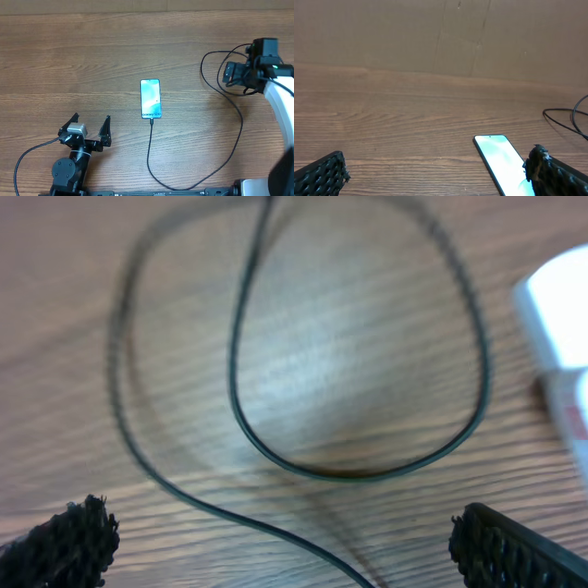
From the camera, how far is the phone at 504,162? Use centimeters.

I'd say 31.8 centimeters.

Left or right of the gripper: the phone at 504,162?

I'm going with right.

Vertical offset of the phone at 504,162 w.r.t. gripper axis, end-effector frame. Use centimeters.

You need 17.1 centimeters down.

